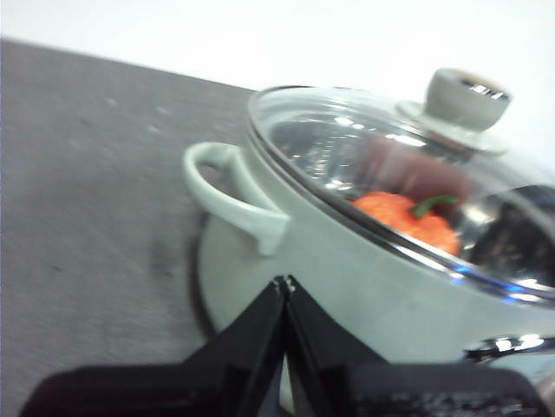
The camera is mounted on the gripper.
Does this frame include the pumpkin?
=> Yes
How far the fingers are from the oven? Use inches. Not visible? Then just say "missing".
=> missing
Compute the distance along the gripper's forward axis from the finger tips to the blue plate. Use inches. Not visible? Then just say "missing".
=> missing
